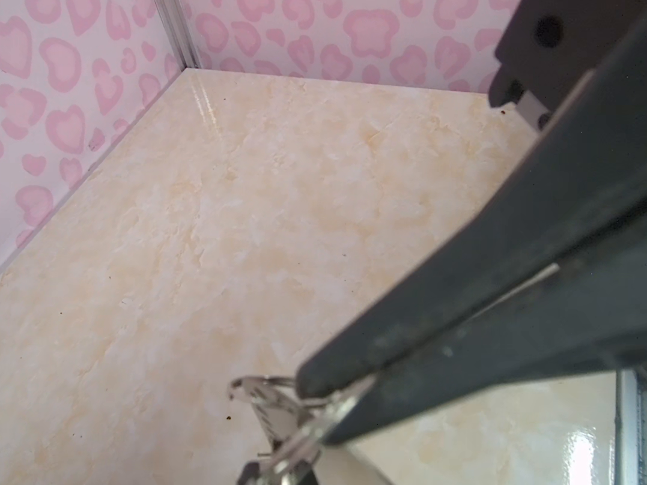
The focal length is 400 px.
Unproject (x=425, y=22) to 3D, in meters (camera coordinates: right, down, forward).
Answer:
(0.148, -0.313, 0.649)

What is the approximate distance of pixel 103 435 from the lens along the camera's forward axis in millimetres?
371

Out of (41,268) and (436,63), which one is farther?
(436,63)

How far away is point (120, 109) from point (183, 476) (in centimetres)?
59.7

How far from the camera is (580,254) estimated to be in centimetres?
5.3

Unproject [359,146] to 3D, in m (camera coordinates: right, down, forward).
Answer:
(0.045, -0.126, 0.586)

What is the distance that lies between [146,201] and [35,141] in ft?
0.630

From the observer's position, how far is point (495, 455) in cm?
34.2

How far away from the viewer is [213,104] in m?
0.696

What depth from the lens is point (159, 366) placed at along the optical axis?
0.409m

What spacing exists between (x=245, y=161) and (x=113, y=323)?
0.280m

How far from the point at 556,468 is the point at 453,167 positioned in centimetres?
32.8

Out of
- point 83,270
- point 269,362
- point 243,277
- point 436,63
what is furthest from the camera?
point 436,63

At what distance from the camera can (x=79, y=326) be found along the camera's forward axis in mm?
448

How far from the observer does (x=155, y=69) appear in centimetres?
75.1

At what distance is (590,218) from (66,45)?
0.730m

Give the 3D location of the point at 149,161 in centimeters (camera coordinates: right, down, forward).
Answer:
(-28.3, -12.2, 62.2)

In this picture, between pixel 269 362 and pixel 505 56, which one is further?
pixel 269 362

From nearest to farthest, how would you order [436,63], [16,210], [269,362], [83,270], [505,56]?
[505,56]
[269,362]
[83,270]
[16,210]
[436,63]

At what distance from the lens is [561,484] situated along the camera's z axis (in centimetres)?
32.9

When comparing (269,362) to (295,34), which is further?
(295,34)

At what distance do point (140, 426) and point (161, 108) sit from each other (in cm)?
53.1

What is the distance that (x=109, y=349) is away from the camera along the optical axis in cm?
42.6
